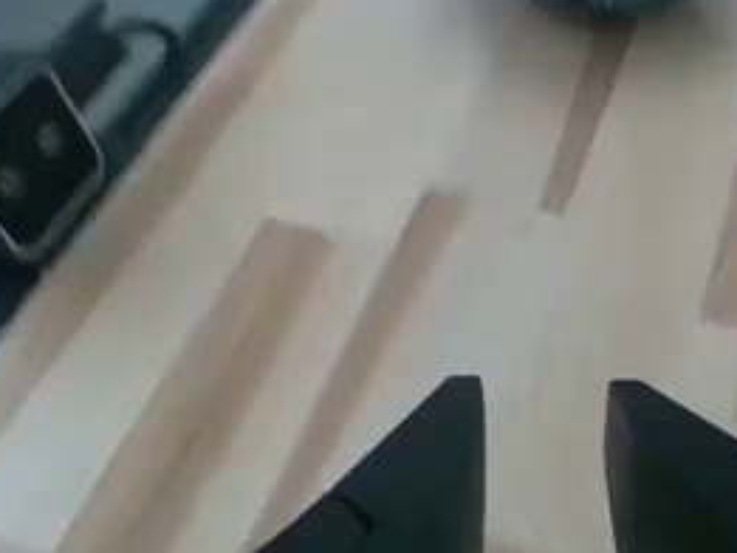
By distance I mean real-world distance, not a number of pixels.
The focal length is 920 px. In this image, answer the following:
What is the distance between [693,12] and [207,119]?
0.570 ft

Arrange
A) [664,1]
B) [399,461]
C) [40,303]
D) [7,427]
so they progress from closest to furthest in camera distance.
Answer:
[399,461] < [7,427] < [40,303] < [664,1]

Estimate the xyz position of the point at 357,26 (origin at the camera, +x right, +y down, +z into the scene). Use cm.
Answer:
(-0.3, -9.2, 33.9)

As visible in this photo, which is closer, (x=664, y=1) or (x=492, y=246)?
(x=492, y=246)

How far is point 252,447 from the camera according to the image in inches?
9.29

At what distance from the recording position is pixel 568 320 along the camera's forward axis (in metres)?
0.242

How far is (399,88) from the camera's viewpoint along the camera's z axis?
312 millimetres

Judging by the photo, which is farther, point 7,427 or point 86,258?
point 86,258

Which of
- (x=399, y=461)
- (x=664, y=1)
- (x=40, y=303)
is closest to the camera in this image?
(x=399, y=461)

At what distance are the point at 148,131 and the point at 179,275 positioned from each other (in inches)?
2.62

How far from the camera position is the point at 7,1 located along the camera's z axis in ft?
6.417

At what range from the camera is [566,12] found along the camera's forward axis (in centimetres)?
32.4

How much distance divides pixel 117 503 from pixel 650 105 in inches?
7.72

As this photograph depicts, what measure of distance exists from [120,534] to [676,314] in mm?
151

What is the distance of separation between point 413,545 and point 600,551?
0.151 metres

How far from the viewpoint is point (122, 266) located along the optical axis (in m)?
0.283

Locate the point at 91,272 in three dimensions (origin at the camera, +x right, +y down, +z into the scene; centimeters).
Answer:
(-8.2, -0.1, 28.3)

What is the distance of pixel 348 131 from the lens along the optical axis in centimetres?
30.3

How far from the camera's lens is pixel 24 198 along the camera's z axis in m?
0.269

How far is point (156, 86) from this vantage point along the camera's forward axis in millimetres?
330

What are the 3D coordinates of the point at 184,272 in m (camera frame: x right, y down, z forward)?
(-0.053, -0.001, 0.277)

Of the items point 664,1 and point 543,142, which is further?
point 664,1

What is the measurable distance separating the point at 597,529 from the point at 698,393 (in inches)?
1.75
